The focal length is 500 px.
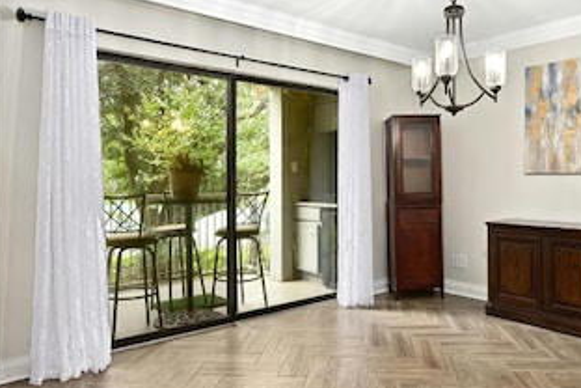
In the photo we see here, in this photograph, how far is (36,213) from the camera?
3209 millimetres

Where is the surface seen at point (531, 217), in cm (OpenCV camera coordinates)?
(222, 21, 436)

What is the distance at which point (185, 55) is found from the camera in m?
3.82

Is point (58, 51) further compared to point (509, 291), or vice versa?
point (509, 291)

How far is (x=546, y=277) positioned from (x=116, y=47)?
3.64m

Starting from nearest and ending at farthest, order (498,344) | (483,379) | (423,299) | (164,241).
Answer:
(483,379), (498,344), (164,241), (423,299)

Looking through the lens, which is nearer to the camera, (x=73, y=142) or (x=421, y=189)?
(x=73, y=142)

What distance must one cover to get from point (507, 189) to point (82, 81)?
3660 millimetres

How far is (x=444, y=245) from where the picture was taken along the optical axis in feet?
16.8

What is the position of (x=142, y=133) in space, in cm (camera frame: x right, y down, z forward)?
(-108, -45, 384)

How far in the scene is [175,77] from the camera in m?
3.92

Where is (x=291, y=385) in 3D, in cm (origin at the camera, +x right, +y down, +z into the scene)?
(2, 111, 292)

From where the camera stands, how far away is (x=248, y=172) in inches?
175

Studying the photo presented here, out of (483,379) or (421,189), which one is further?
(421,189)

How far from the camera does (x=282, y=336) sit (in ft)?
12.6

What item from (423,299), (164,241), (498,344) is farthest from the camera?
(423,299)

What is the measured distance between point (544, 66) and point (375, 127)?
168 cm

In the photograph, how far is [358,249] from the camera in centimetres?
465

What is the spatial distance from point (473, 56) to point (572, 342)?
2.85 meters

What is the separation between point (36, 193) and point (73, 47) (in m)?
0.93

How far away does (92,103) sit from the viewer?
129 inches

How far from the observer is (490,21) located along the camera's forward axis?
4.15m

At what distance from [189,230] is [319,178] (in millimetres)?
1455
